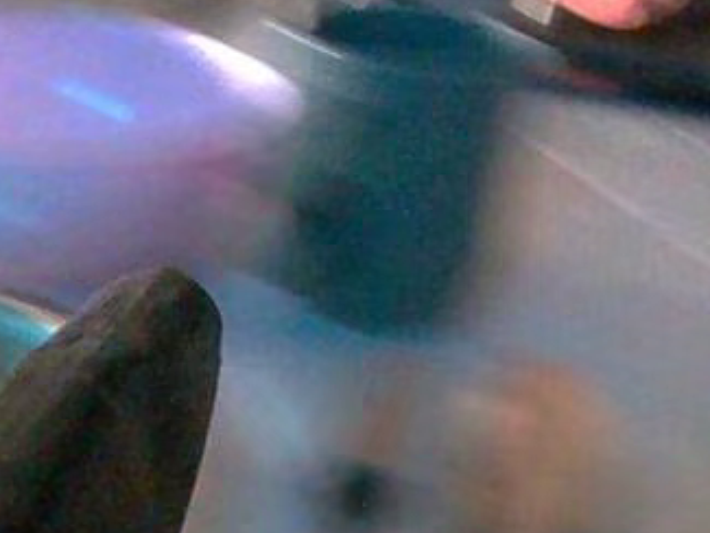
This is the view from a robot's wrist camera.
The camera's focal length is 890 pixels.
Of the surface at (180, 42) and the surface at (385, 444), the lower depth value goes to the surface at (385, 444).
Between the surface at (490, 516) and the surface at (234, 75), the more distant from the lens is the surface at (234, 75).
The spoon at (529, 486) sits 233 millimetres from the camera.
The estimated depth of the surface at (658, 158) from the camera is 480 millimetres.
